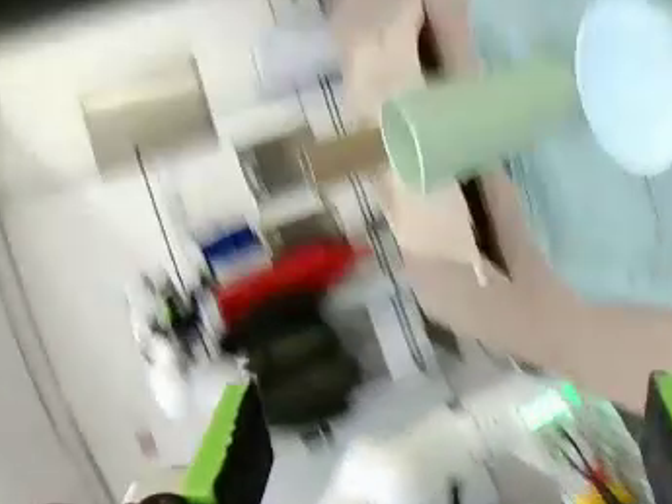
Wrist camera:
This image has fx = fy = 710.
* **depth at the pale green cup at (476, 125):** 52.6 cm.
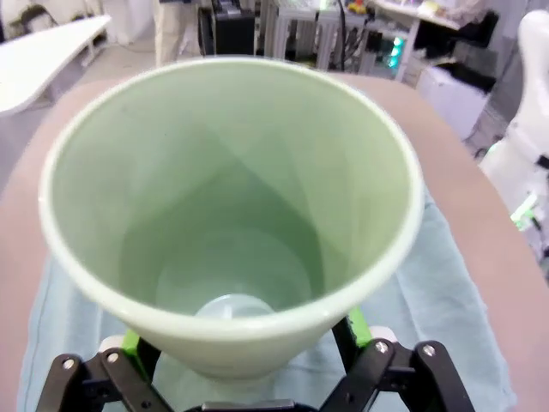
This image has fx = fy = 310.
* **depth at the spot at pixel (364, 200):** 10.5 cm.
